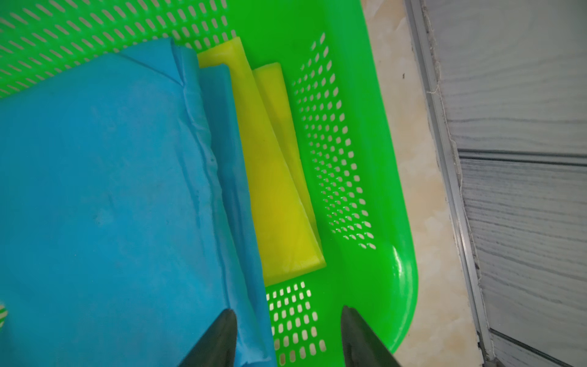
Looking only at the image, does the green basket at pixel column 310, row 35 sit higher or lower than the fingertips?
higher

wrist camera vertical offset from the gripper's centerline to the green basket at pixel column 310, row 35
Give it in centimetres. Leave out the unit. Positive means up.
11.2

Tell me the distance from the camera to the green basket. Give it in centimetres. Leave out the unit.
12.5

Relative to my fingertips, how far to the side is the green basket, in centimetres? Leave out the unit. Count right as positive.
1.1

